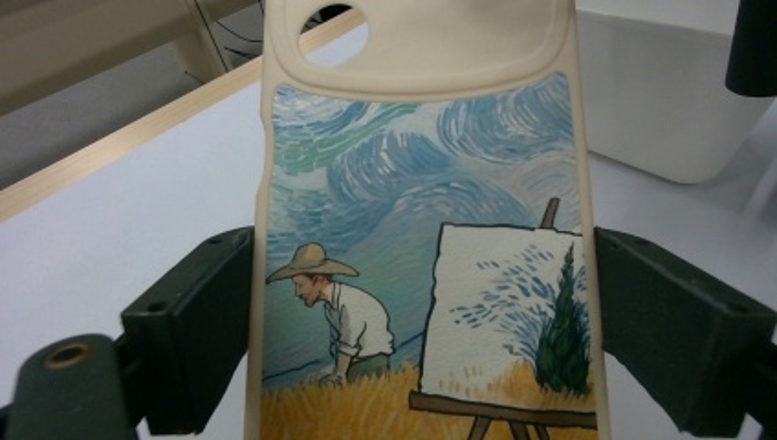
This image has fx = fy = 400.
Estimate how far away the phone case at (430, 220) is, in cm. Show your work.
Physical size ≈ 7.0 cm
Edge pixels: (257, 220), (590, 220)
Apparent size = 590 - 257 = 333 px
Distance from the camera = focal length × physical size / apparent size = 400 × 7.0 / 333 = 8.4 cm
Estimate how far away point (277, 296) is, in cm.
8.1
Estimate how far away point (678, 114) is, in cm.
22.0
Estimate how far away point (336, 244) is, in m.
0.08
